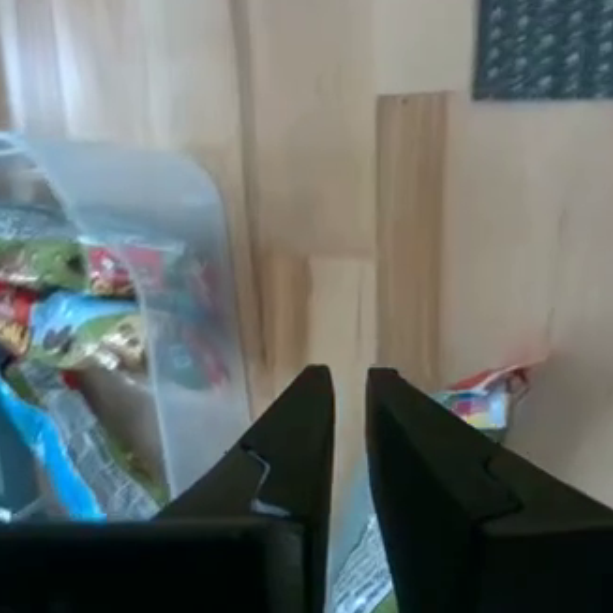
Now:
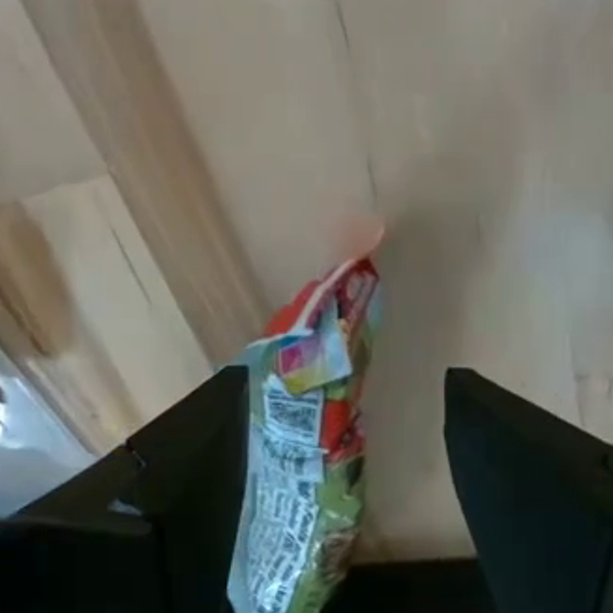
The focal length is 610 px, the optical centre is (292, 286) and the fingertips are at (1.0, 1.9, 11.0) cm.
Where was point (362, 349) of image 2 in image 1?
[509, 421]
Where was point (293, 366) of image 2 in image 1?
[465, 412]
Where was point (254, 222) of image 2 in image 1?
[456, 321]
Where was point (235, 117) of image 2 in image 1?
[474, 253]
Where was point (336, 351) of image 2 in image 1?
[497, 412]
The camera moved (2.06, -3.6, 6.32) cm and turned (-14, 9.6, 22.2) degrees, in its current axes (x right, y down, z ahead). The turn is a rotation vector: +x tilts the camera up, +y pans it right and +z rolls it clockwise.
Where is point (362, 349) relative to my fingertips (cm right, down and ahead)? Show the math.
Same point in image 1: (509, 421)
Lens distortion: small
Corrected for the turn = (509, 421) rotated by (14, -9.6, -22.2) degrees = (405, 203)
Disparity in y = 203 − 349 = -146 px
Pixels from centre = 203 − 286 = -83 px
Depth = (focal length × move down − pixels from centre × move ahead) / disparity = (610 × (-3.6) − (-83) × 6.32) / (-146) = (-2196 − (-524.56)) / (-146) = -1671.44 / (-146) = 11.4 cm
Right of the camera = (x − centre x) × depth / focal length = (362 − 292) × 11.4 / 610 = 1.3 cm
Down from the camera = (y − centre y) × depth / focal length = (349 − 286) × 11.4 / 610 = 1.2 cm
From the fingertips = (right, down, depth) − fingertips = (1.3, 1.2, 11.4) − (1.0, 1.9, 11.0) = (0.3, -0.7, 0.4) cm
Between the fingers? maybe
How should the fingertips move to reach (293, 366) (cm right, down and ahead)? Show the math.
Same point in image 1: (465, 412)
Lens distortion: small
Corrected for the turn = (465, 412) rotated by (14, -9.6, -22.2) degrees = (365, 211)
Disparity in y = 211 − 366 = -155 px
Pixels from centre = 211 − 286 = -75 px
Depth = (focal length × move down − pixels from centre × move ahead) / disparity = (610 × (-3.6) − (-75) × 6.32) / (-155) = (-2196 − (-474)) / (-155) = -1722 / (-155) = 11.1 cm
Right of the camera = (x − centre x) × depth / focal length = (293 − 292) × 11.1 / 610 = 0.0 cm
Down from the camera = (y − centre y) × depth / focal length = (366 − 286) × 11.1 / 610 = 1.5 cm
From the fingertips = (right, down, depth) − fingertips = (0.0, 1.5, 11.1) − (1.0, 1.9, 11.0) = (-1.0, -0.4, 0.1) cm
Between the fingers? yes
